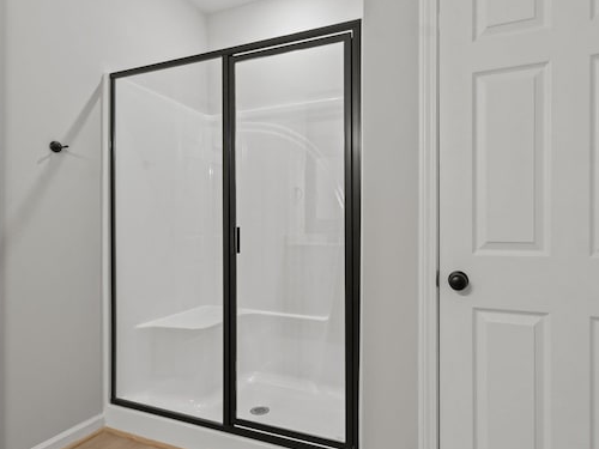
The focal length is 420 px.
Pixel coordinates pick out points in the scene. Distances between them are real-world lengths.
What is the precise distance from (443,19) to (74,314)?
6.92 ft

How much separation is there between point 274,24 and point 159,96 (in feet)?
4.22

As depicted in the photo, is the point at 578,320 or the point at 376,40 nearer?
the point at 578,320

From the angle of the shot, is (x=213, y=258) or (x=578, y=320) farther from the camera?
(x=213, y=258)

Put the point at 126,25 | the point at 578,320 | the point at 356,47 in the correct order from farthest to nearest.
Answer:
the point at 126,25 → the point at 356,47 → the point at 578,320

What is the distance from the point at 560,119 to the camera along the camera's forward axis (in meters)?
1.20

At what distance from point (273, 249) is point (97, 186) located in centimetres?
104

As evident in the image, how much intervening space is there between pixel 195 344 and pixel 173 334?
0.54ft

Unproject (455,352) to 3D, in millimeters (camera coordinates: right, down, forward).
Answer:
(506, 415, 1336)

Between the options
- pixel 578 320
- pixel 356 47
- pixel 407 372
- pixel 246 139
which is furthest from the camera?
pixel 246 139

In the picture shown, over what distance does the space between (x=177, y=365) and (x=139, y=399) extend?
0.94 ft

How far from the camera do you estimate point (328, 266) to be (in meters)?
1.95

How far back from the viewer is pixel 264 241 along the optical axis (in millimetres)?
2046

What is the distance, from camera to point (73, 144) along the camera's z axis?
2133 mm

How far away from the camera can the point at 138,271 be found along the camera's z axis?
7.41 feet

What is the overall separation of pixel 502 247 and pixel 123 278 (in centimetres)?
189

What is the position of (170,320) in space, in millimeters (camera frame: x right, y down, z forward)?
(-681, 508, 2222)

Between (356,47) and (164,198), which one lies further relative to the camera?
(164,198)

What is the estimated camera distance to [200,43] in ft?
10.6

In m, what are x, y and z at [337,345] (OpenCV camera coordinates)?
(0.18, 0.57, 1.96)

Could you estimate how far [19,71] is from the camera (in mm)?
1876

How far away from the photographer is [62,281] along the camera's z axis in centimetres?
207

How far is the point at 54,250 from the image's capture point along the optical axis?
203 cm
